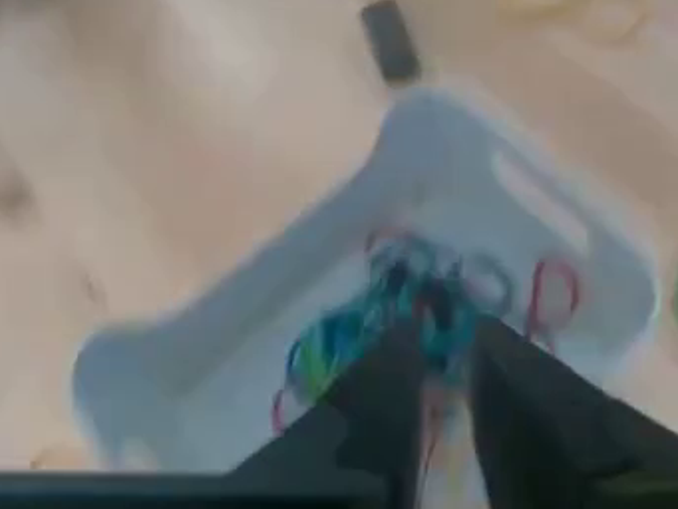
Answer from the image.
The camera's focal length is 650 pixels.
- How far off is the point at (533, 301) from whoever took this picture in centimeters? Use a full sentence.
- In this image, the depth of the point at (533, 301) is roughly 29.7 centimetres.
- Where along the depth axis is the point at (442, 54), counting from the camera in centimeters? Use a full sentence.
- From the lens, the point at (442, 54) is about 37.6 centimetres away.
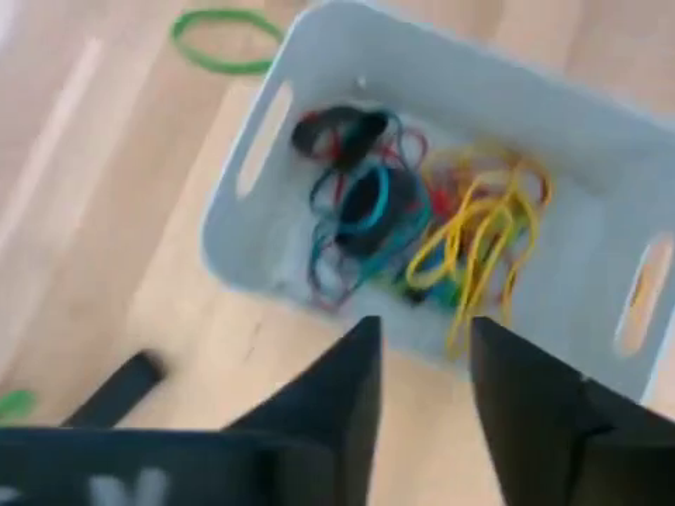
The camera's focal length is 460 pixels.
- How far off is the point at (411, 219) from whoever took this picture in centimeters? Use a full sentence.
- In this image, the depth of the point at (411, 219) is roughly 23.8 centimetres.
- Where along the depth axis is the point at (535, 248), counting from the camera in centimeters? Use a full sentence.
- From the lens, the point at (535, 248) is about 25.5 centimetres away.
